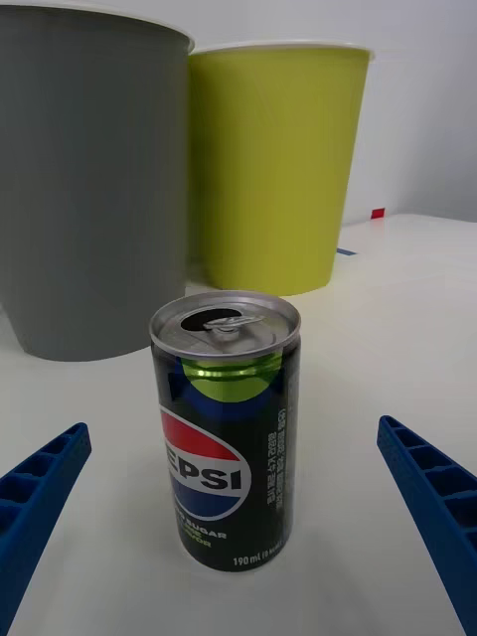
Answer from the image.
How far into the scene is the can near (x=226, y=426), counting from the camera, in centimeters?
12.4 cm.
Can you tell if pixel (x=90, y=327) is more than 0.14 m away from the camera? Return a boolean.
True
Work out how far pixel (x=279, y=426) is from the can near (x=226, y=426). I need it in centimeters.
2.0 cm.
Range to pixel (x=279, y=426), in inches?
5.2 in.
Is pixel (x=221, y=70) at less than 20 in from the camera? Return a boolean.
True
